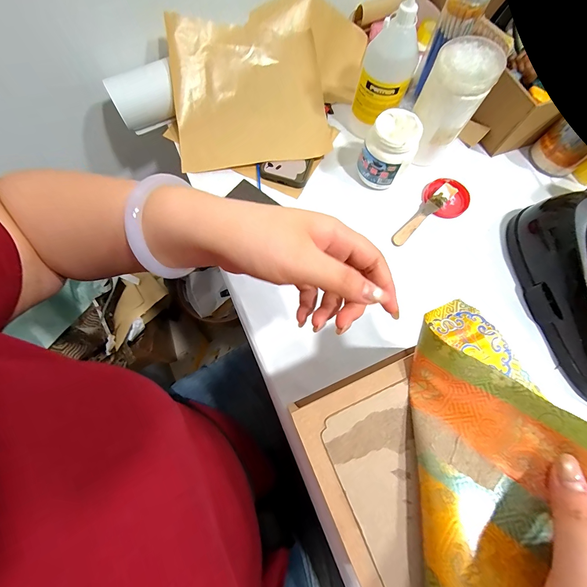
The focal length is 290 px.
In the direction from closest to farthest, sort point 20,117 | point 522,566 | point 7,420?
point 7,420, point 522,566, point 20,117

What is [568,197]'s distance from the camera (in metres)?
0.410

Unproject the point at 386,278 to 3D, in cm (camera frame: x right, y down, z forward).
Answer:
(7.3, -1.1, 22.5)

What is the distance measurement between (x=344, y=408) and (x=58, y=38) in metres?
0.487

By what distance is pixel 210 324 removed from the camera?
1.102m

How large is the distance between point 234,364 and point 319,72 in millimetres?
555

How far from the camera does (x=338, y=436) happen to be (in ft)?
0.753

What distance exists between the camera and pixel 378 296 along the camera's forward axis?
0.194 m

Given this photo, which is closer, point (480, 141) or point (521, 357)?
point (521, 357)

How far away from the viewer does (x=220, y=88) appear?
480 mm

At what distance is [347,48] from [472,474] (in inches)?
26.82

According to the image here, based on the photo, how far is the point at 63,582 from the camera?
0.437 ft

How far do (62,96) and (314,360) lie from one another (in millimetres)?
568

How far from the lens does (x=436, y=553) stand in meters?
0.190

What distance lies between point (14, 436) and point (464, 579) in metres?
0.273

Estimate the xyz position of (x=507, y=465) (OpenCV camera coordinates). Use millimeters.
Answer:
(147, 118, 199)

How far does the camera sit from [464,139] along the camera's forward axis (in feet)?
1.687

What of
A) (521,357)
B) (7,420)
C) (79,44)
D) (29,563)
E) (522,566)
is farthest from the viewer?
(521,357)

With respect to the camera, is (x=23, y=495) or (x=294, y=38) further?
(x=294, y=38)

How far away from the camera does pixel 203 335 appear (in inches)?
43.39

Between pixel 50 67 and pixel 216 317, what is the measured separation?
2.058 ft

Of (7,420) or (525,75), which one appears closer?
(7,420)

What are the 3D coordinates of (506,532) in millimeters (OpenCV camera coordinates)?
(137, 154, 186)
